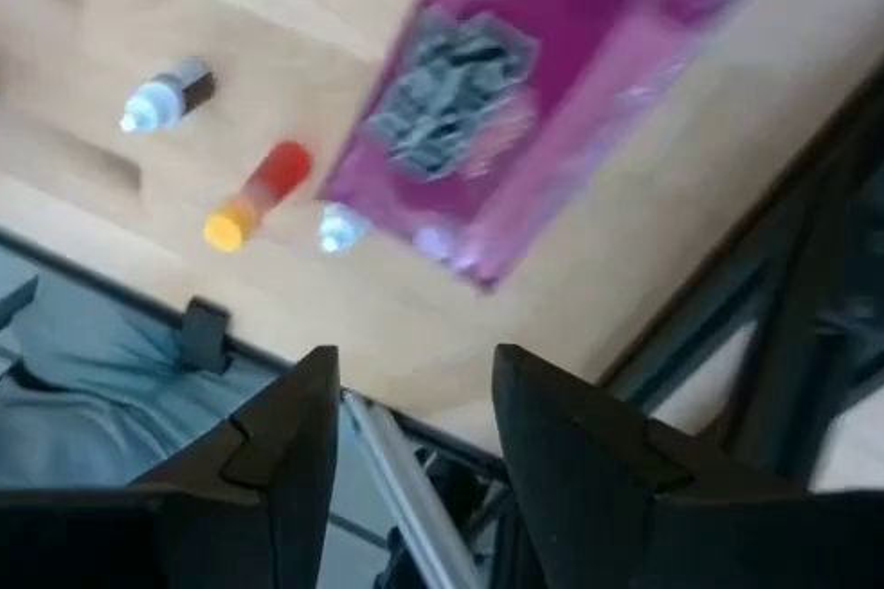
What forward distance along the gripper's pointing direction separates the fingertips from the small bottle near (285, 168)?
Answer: 6.0 inches
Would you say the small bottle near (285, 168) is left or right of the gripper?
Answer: Left
